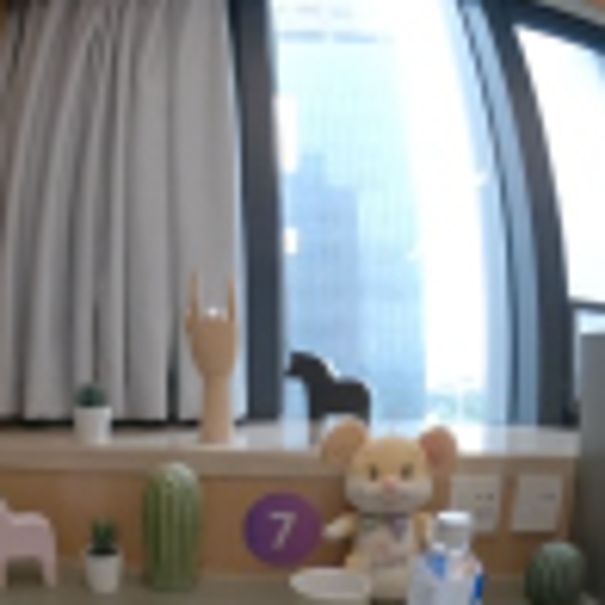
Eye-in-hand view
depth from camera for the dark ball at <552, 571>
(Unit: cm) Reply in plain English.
The depth is 63.9 centimeters.
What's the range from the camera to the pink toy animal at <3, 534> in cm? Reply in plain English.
About 62.2 centimeters.
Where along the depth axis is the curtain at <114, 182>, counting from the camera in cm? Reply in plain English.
Looks like 112.2 centimeters.
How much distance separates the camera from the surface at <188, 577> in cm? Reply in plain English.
Roughly 68.4 centimeters from the viewpoint.
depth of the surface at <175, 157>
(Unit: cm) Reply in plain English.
Somewhere near 117.4 centimeters.
